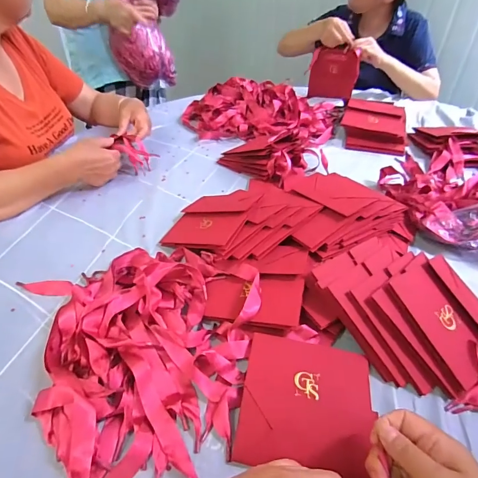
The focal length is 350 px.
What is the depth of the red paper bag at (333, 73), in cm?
109.9
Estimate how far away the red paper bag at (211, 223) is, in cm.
58.0
